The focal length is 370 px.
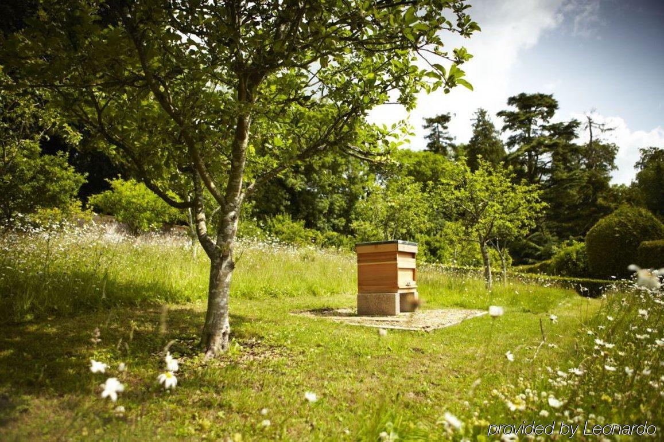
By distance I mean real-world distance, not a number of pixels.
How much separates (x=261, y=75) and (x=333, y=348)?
3.60 m

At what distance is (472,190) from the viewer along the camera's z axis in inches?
577

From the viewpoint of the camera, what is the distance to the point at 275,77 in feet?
16.8

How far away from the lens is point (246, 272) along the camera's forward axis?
10758 mm

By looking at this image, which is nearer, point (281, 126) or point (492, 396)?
point (492, 396)

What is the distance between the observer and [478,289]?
1292 cm

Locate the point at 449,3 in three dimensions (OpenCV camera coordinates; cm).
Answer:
(103, -192, 323)

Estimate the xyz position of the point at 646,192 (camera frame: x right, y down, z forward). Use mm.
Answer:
(24565, -2196, 28656)

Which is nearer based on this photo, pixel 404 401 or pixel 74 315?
pixel 404 401

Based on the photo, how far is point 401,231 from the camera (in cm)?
2112

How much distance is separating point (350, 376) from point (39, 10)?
457 centimetres

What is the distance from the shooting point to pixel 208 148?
192 inches

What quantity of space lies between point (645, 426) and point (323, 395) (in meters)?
2.29

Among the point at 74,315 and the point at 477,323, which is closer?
the point at 74,315

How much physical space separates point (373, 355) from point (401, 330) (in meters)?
1.73

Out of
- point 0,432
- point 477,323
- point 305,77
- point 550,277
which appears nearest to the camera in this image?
point 0,432

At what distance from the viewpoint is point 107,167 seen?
25.2m

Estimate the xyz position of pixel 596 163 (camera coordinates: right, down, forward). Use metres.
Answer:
(26.01, -5.64, 36.06)

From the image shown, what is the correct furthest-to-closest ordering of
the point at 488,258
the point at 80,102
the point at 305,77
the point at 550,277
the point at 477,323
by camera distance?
the point at 550,277 → the point at 488,258 → the point at 477,323 → the point at 305,77 → the point at 80,102

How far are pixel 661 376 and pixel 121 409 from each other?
398 centimetres

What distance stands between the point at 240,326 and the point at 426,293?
316 inches

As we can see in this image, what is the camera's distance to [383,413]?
2.75 meters

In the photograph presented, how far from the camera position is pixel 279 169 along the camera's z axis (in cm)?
490
